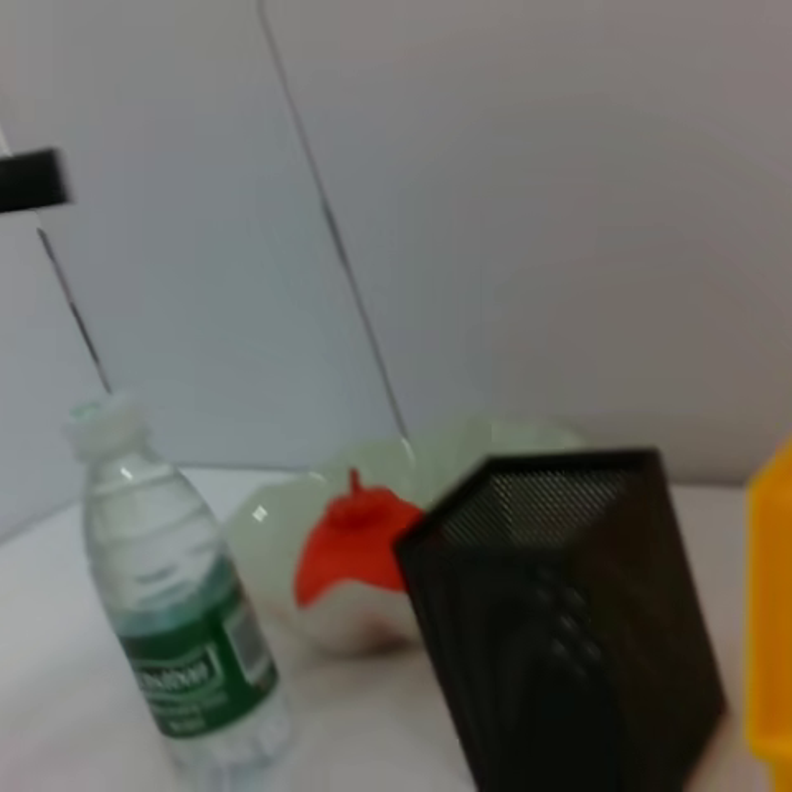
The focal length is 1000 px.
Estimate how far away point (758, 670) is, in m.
0.27
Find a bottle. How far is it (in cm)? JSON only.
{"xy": [180, 614], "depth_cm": 42.1}
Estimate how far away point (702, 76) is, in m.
0.45
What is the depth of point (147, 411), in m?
0.97
